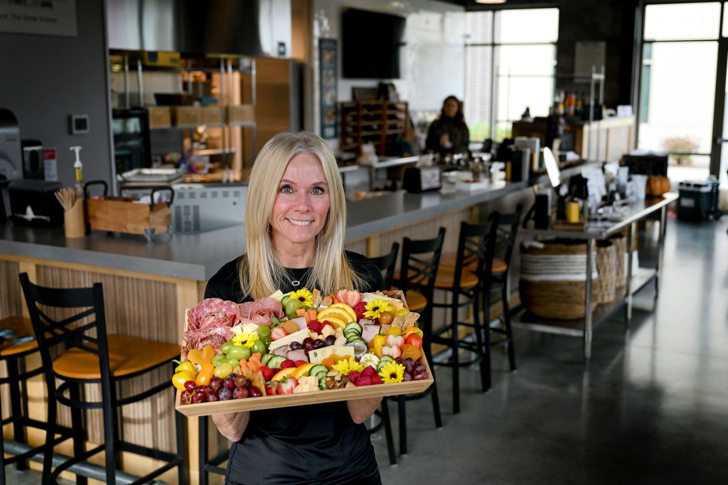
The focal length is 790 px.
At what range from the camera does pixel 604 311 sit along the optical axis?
5.74m

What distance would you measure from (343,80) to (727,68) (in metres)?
5.98

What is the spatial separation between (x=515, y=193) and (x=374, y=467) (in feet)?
15.7

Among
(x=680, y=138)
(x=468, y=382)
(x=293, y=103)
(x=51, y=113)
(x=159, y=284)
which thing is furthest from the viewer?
(x=680, y=138)

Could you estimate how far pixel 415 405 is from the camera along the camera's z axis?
4605 mm

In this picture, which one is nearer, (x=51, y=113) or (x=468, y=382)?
(x=468, y=382)

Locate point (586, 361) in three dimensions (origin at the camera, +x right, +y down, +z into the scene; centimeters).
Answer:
(148, 79, 529)

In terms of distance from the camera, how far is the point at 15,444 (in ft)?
12.9

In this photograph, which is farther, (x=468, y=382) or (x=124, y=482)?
(x=468, y=382)

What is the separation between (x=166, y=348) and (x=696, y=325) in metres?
4.46

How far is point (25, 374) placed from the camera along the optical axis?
353 cm

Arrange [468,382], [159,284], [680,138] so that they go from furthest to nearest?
1. [680,138]
2. [468,382]
3. [159,284]

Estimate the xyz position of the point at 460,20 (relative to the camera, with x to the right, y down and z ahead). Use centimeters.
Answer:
(155, -358, 1280)

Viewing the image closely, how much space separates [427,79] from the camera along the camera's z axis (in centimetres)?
1180

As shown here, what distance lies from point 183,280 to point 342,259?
1392mm

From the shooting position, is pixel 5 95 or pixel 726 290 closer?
pixel 5 95

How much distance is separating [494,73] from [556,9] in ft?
4.63

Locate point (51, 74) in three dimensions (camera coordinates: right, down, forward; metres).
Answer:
(-2.39, -1.29, 6.05)

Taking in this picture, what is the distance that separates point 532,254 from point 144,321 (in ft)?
9.84

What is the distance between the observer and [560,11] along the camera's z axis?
12602 mm

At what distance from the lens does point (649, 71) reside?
12344mm

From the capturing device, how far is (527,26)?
510 inches

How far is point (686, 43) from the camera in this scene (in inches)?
471
